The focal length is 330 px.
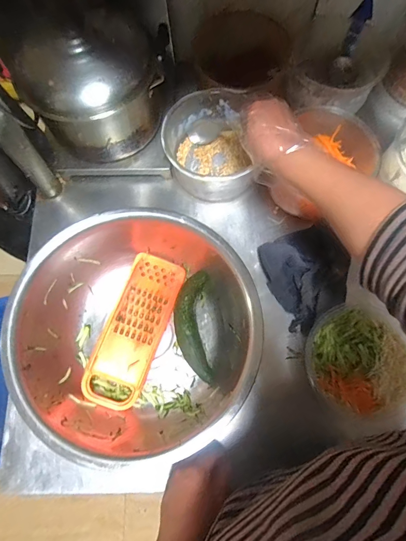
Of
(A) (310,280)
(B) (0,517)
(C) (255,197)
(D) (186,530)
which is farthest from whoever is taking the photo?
(B) (0,517)

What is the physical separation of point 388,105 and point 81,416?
2.618 ft

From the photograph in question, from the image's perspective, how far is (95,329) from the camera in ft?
1.819

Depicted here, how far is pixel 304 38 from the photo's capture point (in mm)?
648

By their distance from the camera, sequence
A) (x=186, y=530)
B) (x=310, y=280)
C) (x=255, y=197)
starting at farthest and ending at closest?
(x=255, y=197) > (x=310, y=280) > (x=186, y=530)

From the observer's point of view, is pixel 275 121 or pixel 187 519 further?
pixel 275 121

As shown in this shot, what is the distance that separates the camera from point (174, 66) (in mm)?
679

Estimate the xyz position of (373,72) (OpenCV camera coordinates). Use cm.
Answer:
(34.5, -40.2, 67.7)

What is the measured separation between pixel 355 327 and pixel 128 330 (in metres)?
0.339

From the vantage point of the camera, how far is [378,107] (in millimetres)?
690

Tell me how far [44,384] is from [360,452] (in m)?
0.398

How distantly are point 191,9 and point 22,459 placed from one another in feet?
2.696

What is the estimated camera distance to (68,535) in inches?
47.39

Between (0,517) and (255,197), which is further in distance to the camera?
(0,517)

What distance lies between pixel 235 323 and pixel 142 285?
0.160 metres

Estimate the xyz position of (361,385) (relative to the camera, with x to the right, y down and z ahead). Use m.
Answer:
(0.219, 0.158, 0.459)

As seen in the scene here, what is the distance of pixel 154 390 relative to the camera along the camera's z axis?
1.751 ft

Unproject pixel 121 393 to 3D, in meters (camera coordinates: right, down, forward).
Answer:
(-0.127, 0.191, 0.518)

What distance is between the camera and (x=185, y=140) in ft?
2.089

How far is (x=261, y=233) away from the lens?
60.0 centimetres

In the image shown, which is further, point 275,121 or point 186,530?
point 275,121

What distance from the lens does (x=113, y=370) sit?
0.500m

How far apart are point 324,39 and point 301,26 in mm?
59
